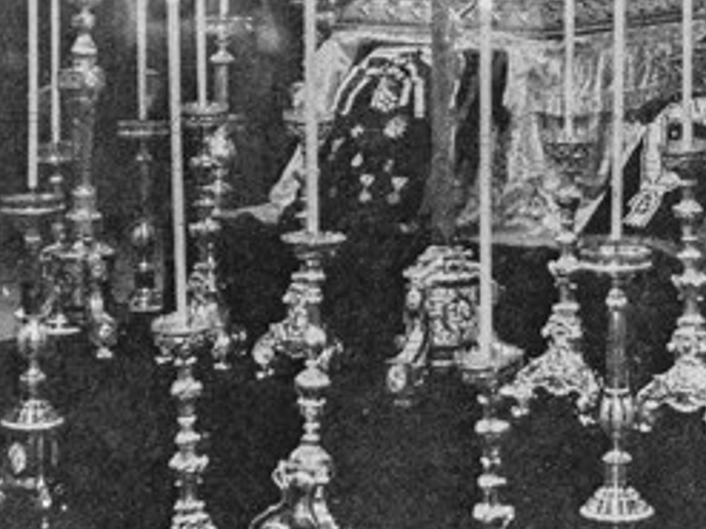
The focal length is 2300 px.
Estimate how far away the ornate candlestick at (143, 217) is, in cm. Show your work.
Endpoints: (140, 118), (140, 315)
True size ≈ 32.2 cm
Size in the image = 315 - 118 = 197 px
Depth = focal length · true size / size in the image = 2300 · 32.2 / 197 = 375.9 cm
